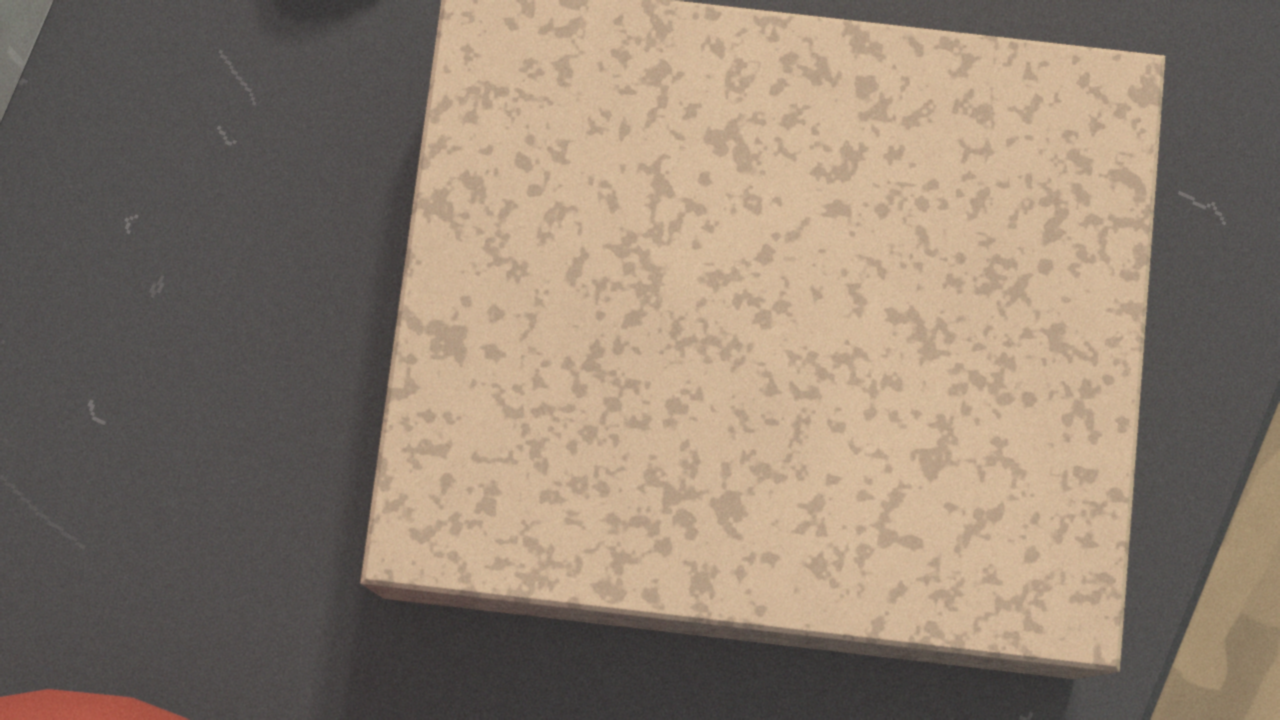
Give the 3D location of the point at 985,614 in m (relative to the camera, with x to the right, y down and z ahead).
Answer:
(0.056, 0.041, 0.346)

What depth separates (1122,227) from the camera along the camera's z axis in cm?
35.8

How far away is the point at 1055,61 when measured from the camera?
0.363 metres

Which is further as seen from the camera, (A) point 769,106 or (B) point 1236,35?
(B) point 1236,35

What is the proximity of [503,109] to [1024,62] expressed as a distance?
0.290 ft

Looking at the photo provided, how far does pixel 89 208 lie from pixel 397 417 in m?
0.084

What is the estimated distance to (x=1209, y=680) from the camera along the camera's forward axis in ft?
4.219

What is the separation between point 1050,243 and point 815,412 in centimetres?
4.9

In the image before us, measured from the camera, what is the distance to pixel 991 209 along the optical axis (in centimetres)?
35.9

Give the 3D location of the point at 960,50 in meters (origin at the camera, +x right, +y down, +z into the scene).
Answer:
(0.054, -0.052, 0.364)

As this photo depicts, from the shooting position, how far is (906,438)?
35.1 centimetres

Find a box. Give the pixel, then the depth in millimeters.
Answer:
(773, 332), 355 millimeters

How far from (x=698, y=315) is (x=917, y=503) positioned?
47mm

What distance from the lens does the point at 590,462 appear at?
0.350 metres

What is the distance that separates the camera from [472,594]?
347mm

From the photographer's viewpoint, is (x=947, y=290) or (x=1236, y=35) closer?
(x=947, y=290)

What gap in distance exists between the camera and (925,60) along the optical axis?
14.30 inches

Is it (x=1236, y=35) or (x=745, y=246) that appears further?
(x=1236, y=35)
